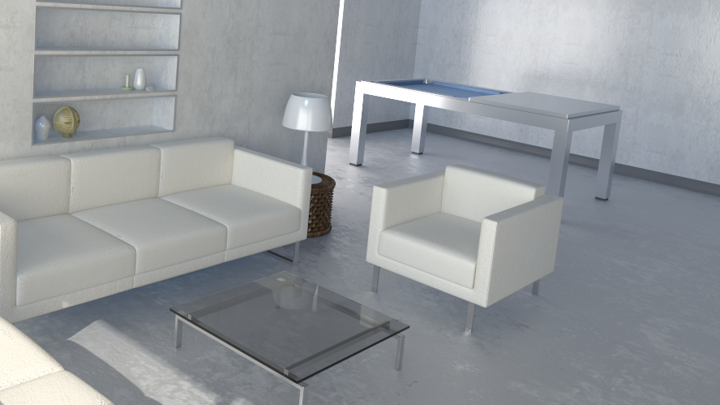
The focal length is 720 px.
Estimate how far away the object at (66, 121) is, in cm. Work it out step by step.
Endpoints: (66, 105), (66, 137)
Actual span ≈ 17.9 cm
Span in the image = 137 - 105 = 32 px
Depth = focal length * actual span / span in the image = 720 * 17.9 / 32 = 402.7 cm
